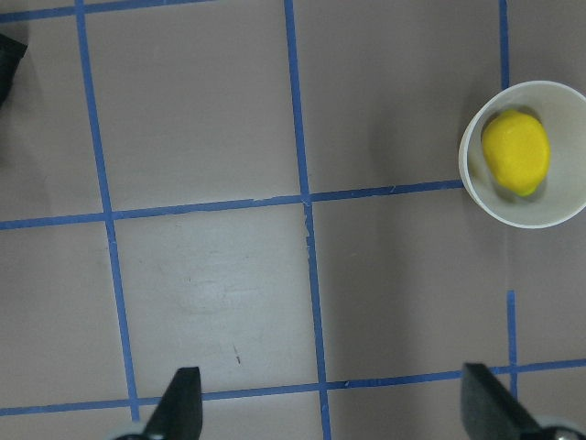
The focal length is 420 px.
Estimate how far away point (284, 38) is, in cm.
48.3
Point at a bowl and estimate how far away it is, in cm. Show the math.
Location: (554, 103)
Opposite edges: (522, 82), (522, 227)
Apparent size = 227 - 82 = 145 px
True size ~ 14.7 cm
Distance = focal length * true size / apparent size = 420 * 14.7 / 145 = 42.6 cm
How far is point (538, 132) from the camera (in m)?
0.441
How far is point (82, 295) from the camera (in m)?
0.518
